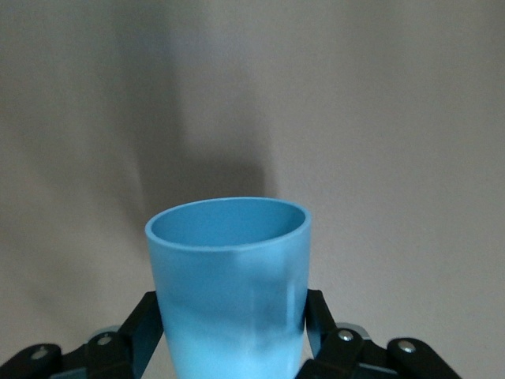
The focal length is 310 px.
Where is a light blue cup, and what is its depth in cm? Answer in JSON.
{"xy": [230, 256], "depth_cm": 11.5}
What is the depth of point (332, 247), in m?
0.21
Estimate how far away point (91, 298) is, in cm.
19.5
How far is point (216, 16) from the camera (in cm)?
18.6
